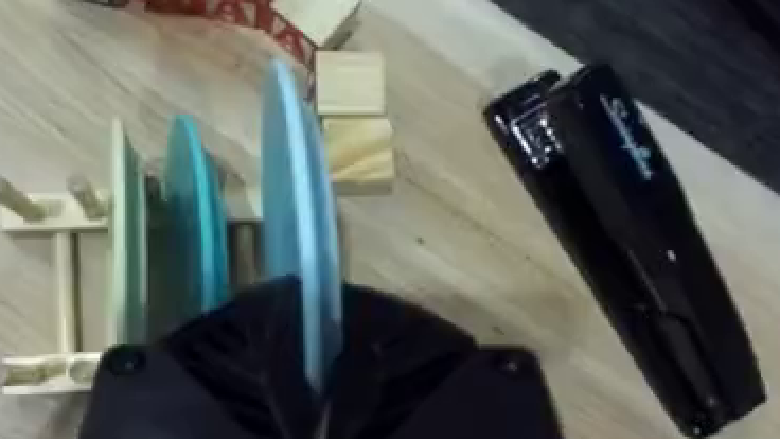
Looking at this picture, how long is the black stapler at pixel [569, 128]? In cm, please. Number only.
17.5
